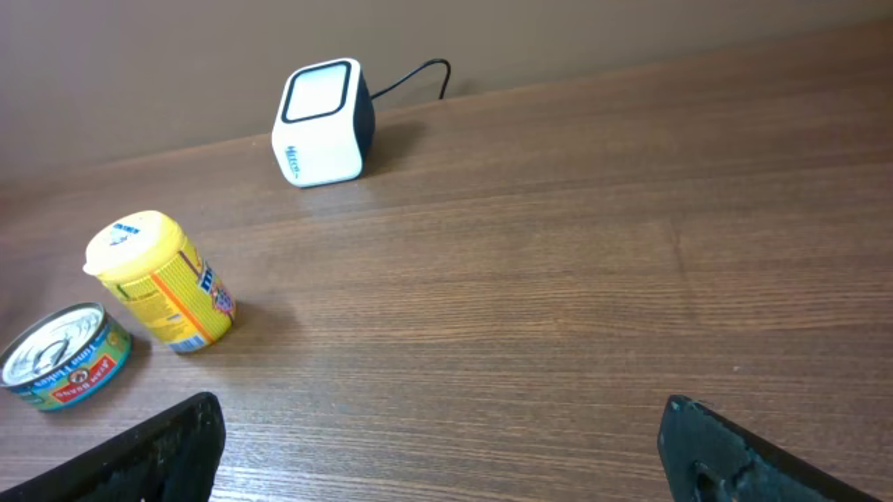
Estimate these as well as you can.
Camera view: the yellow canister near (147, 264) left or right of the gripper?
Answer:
left
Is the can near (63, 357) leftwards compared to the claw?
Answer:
yes
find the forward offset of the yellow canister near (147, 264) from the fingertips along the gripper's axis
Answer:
17.4 cm
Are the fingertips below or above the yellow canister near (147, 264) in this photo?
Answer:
below
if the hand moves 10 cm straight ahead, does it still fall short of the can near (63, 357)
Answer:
yes
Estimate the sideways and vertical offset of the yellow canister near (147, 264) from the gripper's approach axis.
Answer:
left by 18.2 cm / down by 5.2 cm
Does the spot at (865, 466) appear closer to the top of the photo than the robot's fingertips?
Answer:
no
